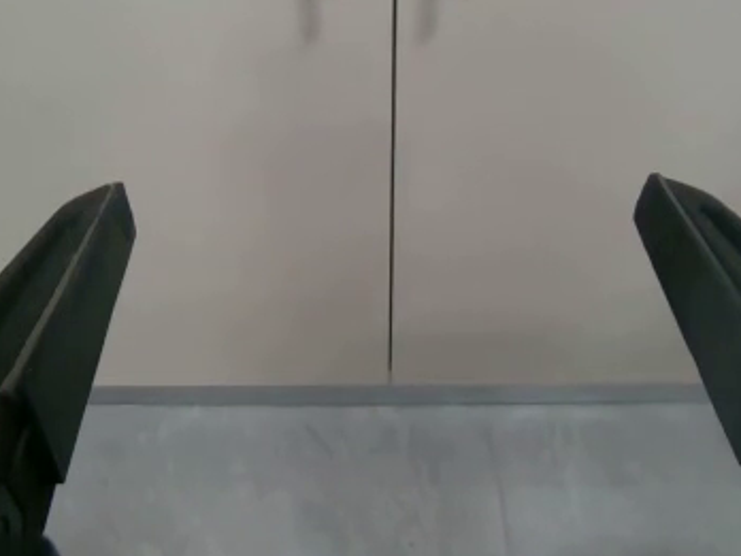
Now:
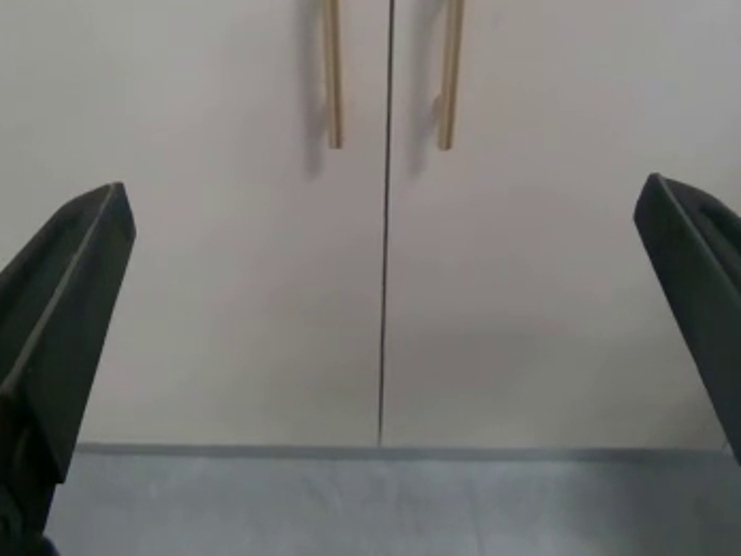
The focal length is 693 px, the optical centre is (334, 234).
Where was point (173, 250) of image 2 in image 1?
[154, 141]
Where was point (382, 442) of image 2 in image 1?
[392, 380]
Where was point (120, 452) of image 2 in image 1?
[112, 401]
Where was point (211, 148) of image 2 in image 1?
[193, 6]
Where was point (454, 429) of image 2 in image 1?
[471, 363]
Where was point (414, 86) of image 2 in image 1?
out of view
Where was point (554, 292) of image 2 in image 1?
[584, 189]
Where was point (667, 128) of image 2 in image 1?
out of view
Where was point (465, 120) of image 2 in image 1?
out of view
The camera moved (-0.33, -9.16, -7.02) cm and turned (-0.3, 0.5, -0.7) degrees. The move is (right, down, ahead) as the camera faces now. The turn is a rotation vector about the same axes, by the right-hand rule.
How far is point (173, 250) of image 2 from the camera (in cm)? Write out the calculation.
In image 1: (154, 141)
Lens distortion: small
Corrected for the turn = (154, 141) rotated by (0.3, -0.5, 0.7) degrees = (149, 135)
Shift in y = 135 - 250 = -115 px
Pixels from centre = 135 - 234 = -99 px
Depth = (focal length · move down - pixels from centre · move ahead) / shift = (693 · (-9.16) - (-99) · (-7.02)) / (-115) = (-6347.88 - 694.98) / (-115) = -7042.86 / (-115) = 61.2 cm
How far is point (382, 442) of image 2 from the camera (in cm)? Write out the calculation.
In image 1: (392, 380)
Lens distortion: small
Corrected for the turn = (392, 380) rotated by (0.3, -0.5, 0.7) degrees = (384, 377)
Shift in y = 377 - 442 = -65 px
Pixels from centre = 377 - 234 = 143 px
Depth = (focal length · move down - pixels from centre · move ahead) / shift = (693 · (-9.16) - 143 · (-7.02)) / (-65) = (-6347.88 - (-1003.86)) / (-65) = -5344.02 / (-65) = 82.2 cm
